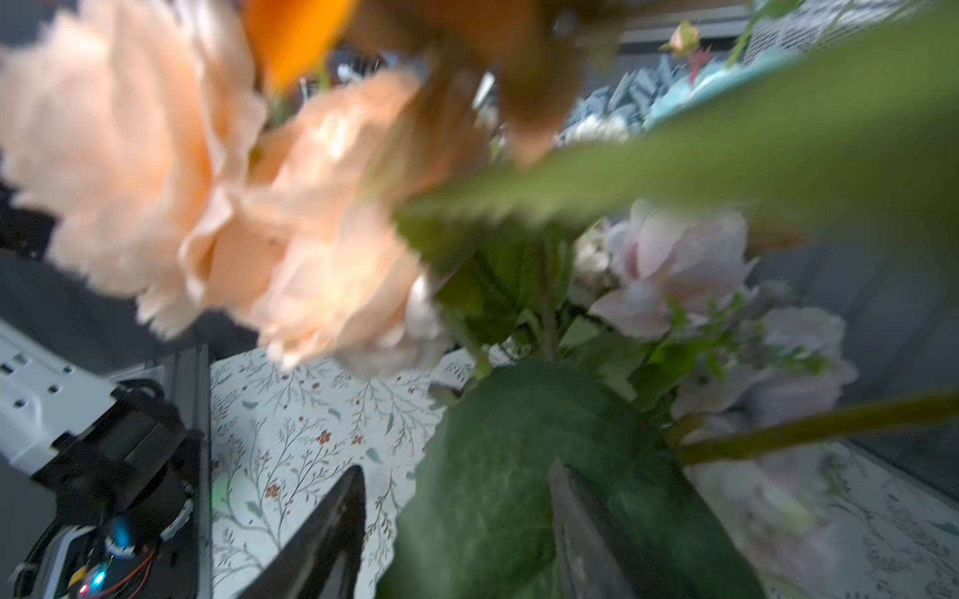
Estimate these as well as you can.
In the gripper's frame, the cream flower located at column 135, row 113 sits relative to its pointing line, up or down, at 0.087 m up.
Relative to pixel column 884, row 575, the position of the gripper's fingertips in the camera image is higher.
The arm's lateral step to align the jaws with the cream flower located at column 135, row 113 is 0.065 m to the left.
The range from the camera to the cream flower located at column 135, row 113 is 0.068 m.
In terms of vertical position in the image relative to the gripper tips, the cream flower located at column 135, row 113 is further up.
